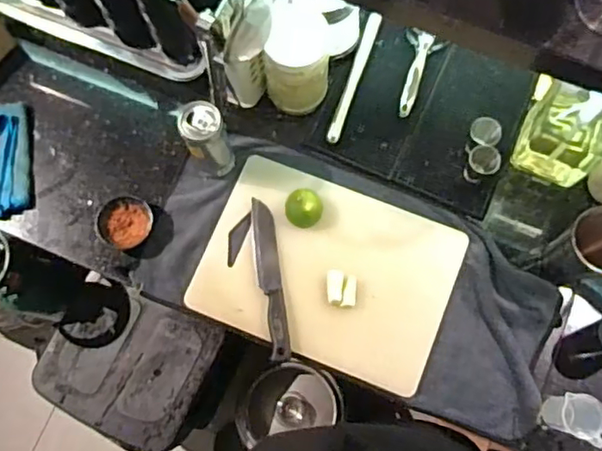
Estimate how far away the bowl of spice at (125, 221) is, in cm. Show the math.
Endpoints: (95, 224), (154, 224)
Physical size ≈ 8.5 cm
Size in the image = 154 - 95 = 59 px
Focal length ≈ 570 px
Depth = focal length * physical size / size in the image = 570 * 8.5 / 59 = 82.1 cm
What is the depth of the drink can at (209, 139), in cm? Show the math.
Endpoints: (192, 102), (219, 177)
Physical size ≈ 11.0 cm
Size in the image = sqrt((219 - 192)^2 + (177 - 102)^2) = 80 px
Depth = focal length * physical size / size in the image = 570 * 11.0 / 80 = 78.4 cm
